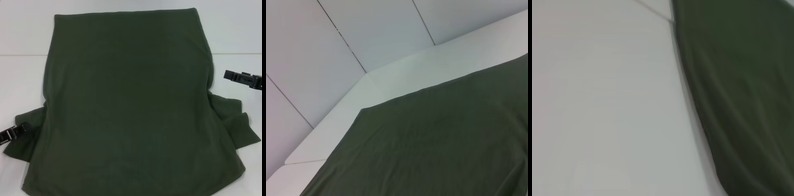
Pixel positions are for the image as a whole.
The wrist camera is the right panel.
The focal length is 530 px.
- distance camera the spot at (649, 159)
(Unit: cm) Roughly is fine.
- approx. 27 centimeters
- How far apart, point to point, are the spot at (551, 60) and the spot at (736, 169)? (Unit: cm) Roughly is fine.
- approx. 12 centimeters
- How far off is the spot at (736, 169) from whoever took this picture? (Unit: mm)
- approx. 307 millimeters
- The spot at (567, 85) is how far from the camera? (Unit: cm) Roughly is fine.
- approx. 27 centimeters
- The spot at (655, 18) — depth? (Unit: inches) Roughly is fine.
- approx. 16 inches
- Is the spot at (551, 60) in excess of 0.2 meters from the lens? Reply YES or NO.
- YES
